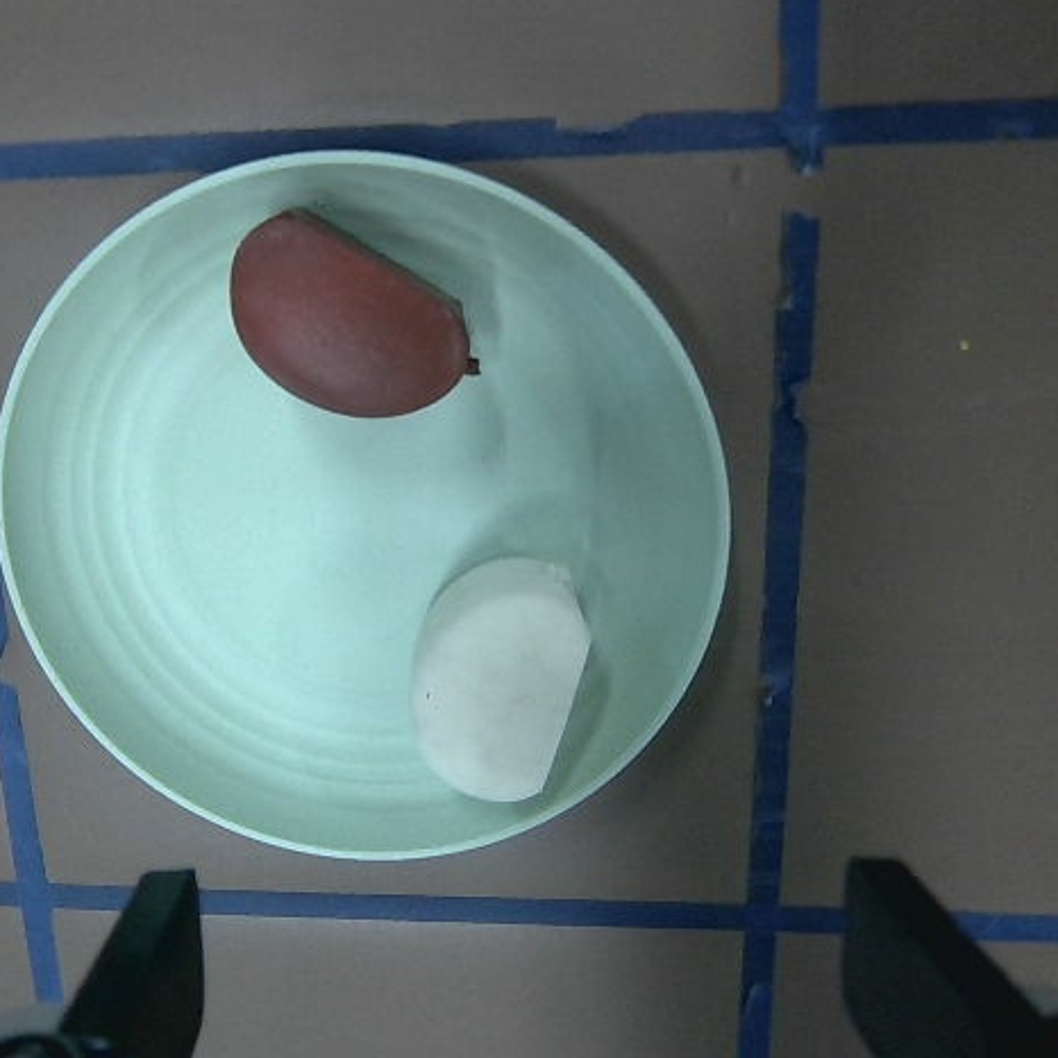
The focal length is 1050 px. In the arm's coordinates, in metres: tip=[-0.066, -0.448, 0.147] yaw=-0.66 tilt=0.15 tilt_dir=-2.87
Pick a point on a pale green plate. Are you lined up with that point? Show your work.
Pale green plate: pixel (232, 552)
Spot straight below the gripper: (523, 628)
Offset right in the picture ≈ -0.087 m
Offset up in the picture ≈ 0.012 m
Picture right, in the arm's axes = (cos(yaw), sin(yaw)) = (cos(-0.66), sin(-0.66)) = (0.790, -0.613)
Picture up, in the arm's axes = (-sin(yaw), cos(yaw)) = (0.613, 0.790)
Move = offset right × picture right + offset up × picture up = -0.087 × (0.790, -0.613) + 0.012 × (0.613, 0.790) = (-0.061, 0.063) m
Goal = tip + move = (-0.066, -0.448) + (-0.061, 0.063) = (-0.127, -0.385) m
Distance to move = √((-0.061)² + 0.063²) = 0.088 m
Lined up (within 0.02 m)? 0.088 ≥ 0.02, so no
